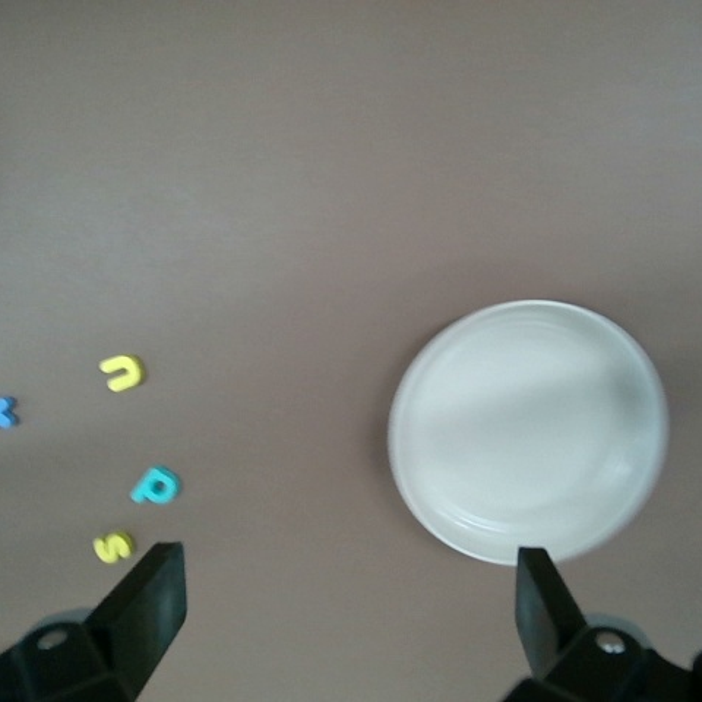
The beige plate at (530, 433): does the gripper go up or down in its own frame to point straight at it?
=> It's down.
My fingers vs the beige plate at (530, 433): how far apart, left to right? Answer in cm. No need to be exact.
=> Should be 12 cm to the right.
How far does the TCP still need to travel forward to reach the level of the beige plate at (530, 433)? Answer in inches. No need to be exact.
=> About 10 in along the axis.
